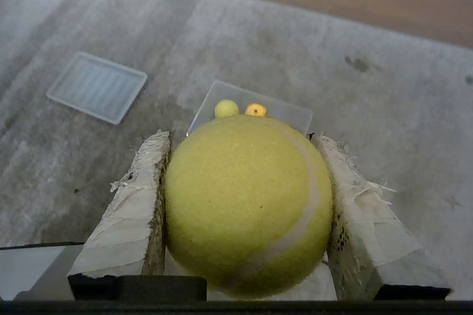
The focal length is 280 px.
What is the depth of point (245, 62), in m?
0.84
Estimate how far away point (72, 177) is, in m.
0.76
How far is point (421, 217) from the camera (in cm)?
64.3
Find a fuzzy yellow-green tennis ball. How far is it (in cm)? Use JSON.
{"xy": [229, 107], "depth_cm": 72.0}
